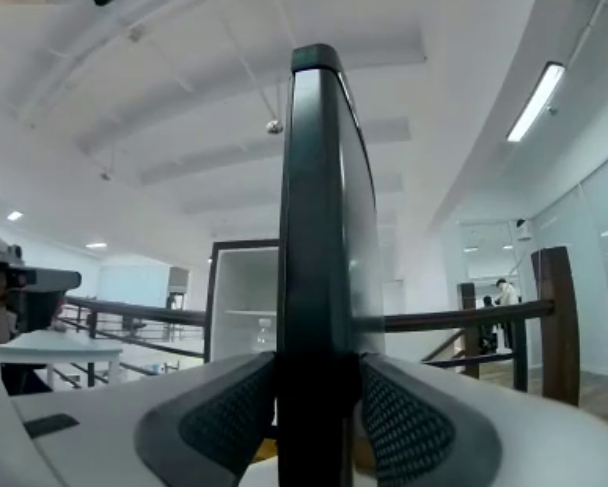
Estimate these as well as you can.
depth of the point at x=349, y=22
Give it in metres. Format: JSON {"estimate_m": 1.9}
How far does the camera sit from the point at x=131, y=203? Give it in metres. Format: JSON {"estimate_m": 5.3}
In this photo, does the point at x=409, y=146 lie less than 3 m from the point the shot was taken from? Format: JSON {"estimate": false}
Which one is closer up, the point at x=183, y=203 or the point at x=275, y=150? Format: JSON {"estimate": "point at x=275, y=150"}
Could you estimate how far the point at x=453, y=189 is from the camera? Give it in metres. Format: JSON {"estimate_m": 2.1}
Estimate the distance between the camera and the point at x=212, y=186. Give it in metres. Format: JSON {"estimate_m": 5.1}
